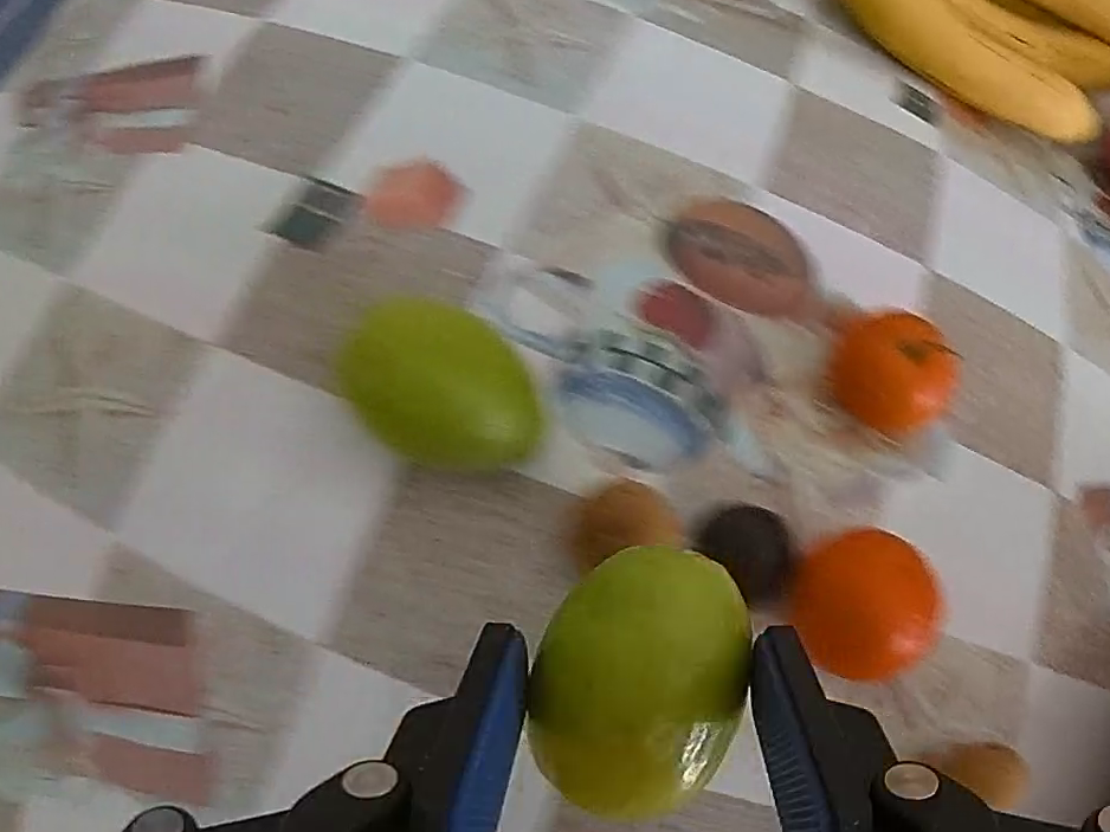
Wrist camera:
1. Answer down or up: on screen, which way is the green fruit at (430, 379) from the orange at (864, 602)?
up
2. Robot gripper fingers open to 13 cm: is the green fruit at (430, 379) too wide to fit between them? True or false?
False.
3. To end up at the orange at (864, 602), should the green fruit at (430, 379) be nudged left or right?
right
